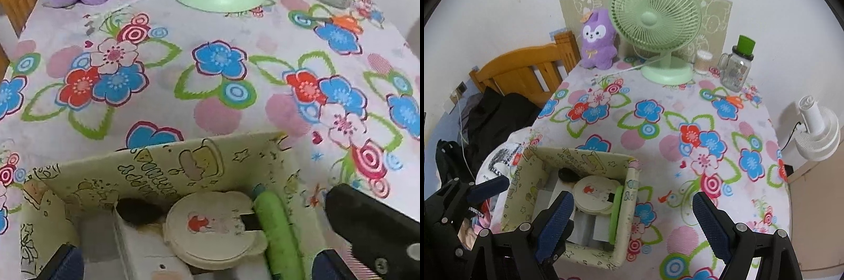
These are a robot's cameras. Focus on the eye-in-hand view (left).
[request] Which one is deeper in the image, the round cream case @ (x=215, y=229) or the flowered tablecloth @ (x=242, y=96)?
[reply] The flowered tablecloth.
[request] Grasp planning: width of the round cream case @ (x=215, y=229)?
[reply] 6.1 centimeters.
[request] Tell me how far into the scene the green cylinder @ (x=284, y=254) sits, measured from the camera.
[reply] 19.9 centimeters.
